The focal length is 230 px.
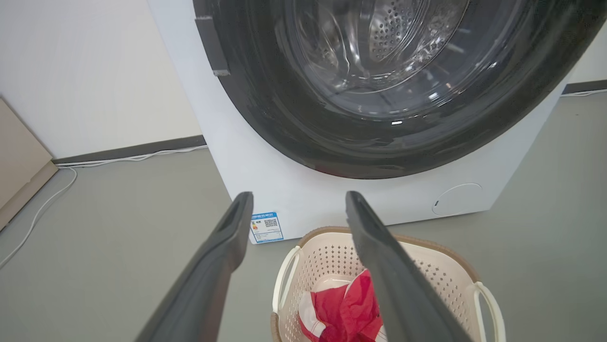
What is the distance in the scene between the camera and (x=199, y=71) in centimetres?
30.9

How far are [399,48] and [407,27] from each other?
2.9 cm

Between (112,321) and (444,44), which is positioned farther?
(112,321)

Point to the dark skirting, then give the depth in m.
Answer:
[142,148], 1.012 m

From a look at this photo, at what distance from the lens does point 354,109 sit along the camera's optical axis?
0.369 m

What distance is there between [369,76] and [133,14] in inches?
30.43

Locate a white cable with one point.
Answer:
(119, 160)

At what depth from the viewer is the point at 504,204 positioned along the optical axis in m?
0.582

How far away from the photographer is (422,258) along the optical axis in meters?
0.396

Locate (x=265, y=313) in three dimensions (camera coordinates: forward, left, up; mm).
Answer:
(466, 75, -311)

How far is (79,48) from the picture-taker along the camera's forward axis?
73.3 centimetres

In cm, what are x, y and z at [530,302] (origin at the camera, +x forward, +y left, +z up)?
(41.5, -44.1, -27.2)

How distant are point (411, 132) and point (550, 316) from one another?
1.445ft

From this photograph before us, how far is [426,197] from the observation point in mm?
501

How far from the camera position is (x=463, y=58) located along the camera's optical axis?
34.2 centimetres

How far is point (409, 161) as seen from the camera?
391 mm

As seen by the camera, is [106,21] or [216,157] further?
[106,21]

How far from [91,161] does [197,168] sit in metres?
0.545

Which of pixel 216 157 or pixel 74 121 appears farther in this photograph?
pixel 74 121
